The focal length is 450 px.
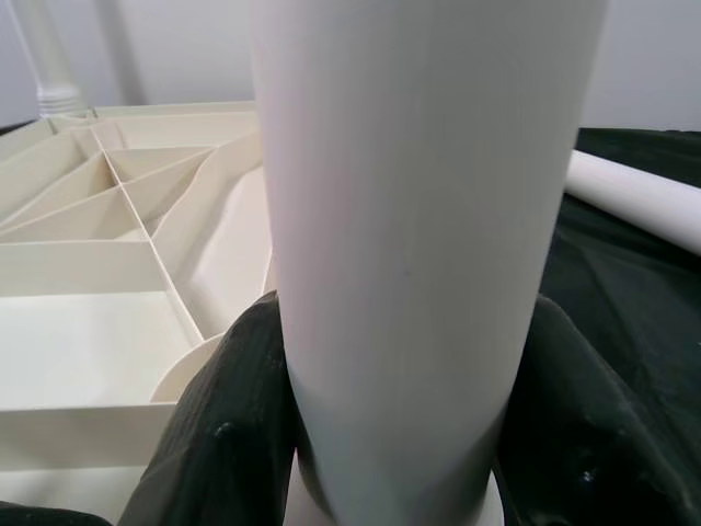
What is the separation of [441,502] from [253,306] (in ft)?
0.135

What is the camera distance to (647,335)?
21.1 centimetres

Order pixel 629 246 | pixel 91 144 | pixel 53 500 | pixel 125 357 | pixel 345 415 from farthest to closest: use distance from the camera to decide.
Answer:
pixel 91 144
pixel 629 246
pixel 125 357
pixel 53 500
pixel 345 415

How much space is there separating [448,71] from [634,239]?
0.287 m

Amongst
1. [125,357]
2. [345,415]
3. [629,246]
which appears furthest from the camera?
[629,246]

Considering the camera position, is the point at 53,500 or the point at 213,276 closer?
the point at 53,500

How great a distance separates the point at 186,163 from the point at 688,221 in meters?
0.309

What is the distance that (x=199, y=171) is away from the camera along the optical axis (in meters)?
0.306

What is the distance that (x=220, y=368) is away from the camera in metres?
0.062

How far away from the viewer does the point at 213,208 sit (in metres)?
0.321

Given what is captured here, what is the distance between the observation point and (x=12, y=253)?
22.1cm

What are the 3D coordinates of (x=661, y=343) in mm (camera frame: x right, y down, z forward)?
(147, 40, 207)

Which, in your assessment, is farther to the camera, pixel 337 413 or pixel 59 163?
pixel 59 163

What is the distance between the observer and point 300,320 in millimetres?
57

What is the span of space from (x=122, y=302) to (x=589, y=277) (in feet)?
0.862

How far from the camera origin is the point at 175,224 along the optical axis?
26.7cm

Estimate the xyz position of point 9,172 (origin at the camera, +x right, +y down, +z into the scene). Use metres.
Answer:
(-0.241, -0.061, 0.311)

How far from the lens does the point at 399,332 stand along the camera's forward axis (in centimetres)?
5.3

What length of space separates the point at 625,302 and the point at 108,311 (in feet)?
0.903

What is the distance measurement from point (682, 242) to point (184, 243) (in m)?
0.289

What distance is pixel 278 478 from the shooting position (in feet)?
0.198

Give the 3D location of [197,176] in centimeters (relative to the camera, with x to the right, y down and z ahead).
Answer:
(-10.4, -5.6, 30.1)

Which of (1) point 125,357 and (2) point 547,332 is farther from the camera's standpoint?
(1) point 125,357
